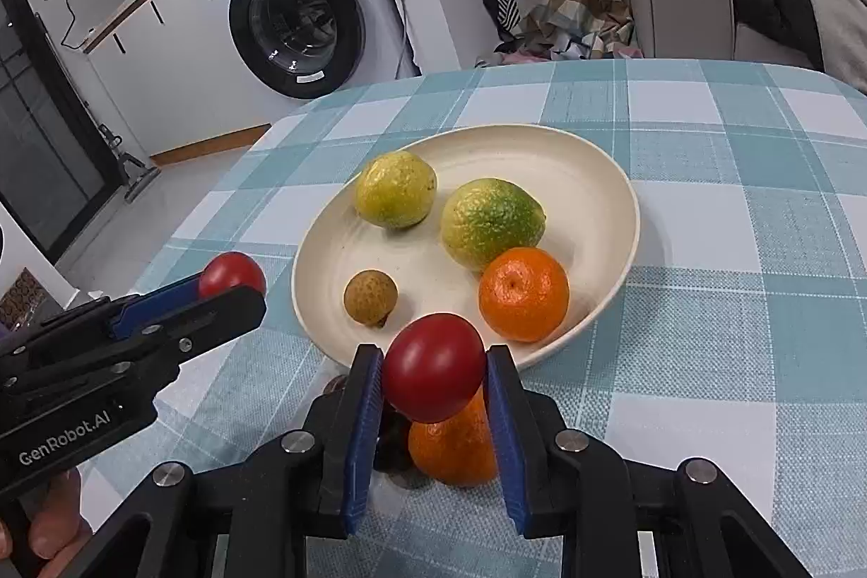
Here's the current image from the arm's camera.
<question>To get the orange seen at (523, 290) sharp after focusing on the red cherry tomato seen at (437, 360), would the focus have to move closer in?</question>
<answer>no</answer>
<question>To push the plate seen at (586, 195) off the farther of the photo's left and right edges, which side of it do I poke, right or left?</question>
<answer>right</answer>
